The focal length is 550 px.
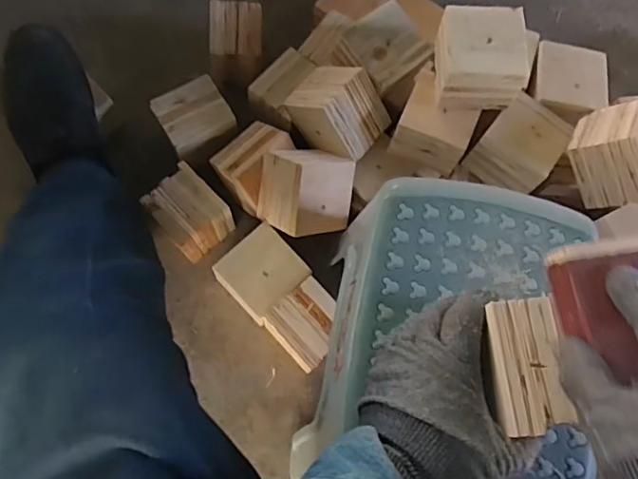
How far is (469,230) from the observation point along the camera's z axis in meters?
0.507

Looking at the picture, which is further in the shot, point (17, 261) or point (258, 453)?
point (258, 453)

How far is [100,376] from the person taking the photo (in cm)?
32.3

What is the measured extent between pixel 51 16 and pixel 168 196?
1.985 feet

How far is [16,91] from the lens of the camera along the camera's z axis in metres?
0.697

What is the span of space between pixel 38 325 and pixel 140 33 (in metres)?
0.741

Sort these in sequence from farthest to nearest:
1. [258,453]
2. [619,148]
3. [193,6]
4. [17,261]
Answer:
[193,6] → [258,453] → [619,148] → [17,261]

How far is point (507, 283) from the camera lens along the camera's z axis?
49.4 centimetres

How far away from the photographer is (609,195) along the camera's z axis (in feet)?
2.267

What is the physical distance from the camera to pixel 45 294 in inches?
14.90

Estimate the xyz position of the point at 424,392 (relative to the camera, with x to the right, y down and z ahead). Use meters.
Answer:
(0.072, 0.104, 0.375)

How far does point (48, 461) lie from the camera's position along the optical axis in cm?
29.7

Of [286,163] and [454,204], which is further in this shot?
[286,163]

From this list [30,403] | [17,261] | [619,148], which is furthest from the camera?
[619,148]

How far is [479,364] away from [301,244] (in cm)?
37.8

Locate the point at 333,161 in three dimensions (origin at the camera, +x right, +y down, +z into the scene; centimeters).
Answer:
(1.9, -10.1, 70.3)

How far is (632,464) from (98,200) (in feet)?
2.065

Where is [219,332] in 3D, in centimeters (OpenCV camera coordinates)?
(-14.1, 13.2, 77.9)

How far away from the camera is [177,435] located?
0.336 meters

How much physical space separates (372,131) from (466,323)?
412 mm

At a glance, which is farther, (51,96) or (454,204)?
(51,96)

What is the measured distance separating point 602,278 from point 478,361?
0.099m

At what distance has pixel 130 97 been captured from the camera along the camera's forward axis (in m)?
0.954
